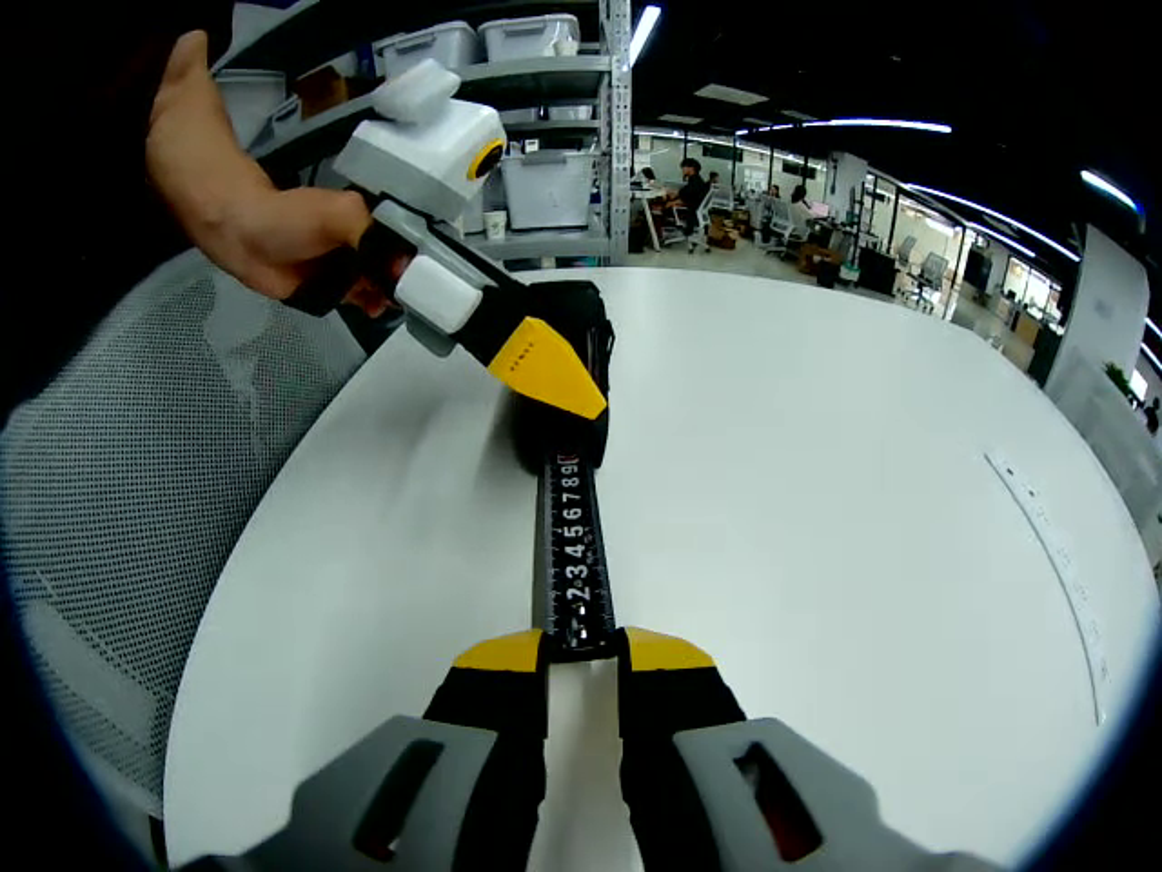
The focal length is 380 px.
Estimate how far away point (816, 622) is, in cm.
12.9
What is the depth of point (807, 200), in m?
4.002
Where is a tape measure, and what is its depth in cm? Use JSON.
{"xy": [578, 600], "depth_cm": 12.5}
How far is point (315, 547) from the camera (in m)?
0.159
